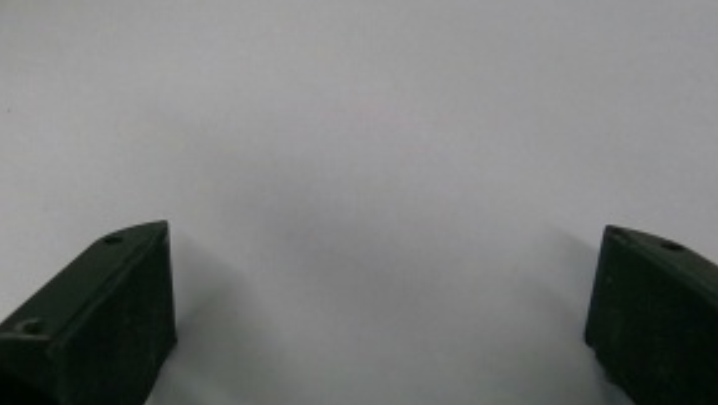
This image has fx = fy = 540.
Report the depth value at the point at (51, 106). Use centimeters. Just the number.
11.4
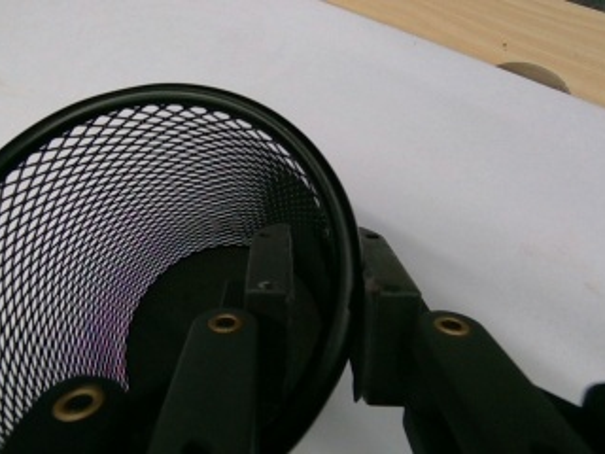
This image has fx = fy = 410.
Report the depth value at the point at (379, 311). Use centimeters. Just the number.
7.4
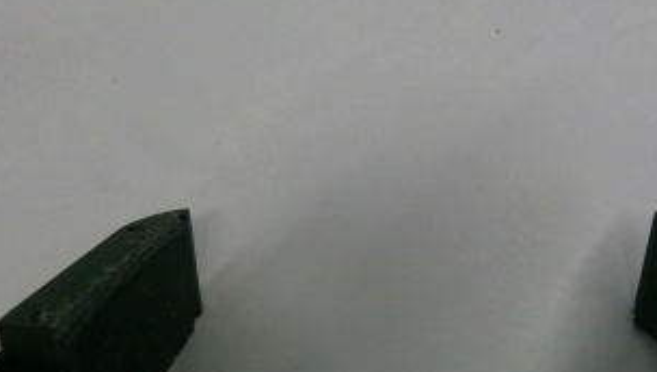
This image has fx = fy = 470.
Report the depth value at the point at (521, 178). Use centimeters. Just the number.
10.8
